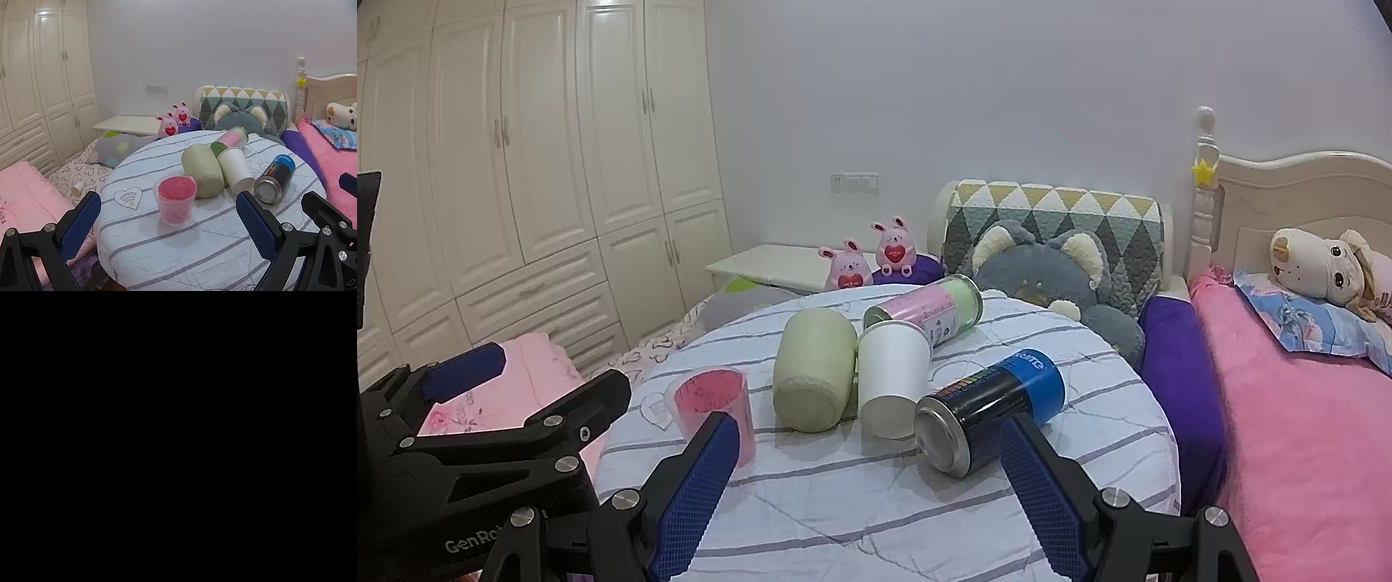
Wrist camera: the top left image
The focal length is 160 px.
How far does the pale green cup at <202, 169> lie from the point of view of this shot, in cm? 31.3
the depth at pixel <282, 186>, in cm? 25.4
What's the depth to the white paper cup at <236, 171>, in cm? 31.3
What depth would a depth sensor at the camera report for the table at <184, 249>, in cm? 21.7
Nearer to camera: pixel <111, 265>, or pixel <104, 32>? pixel <111, 265>
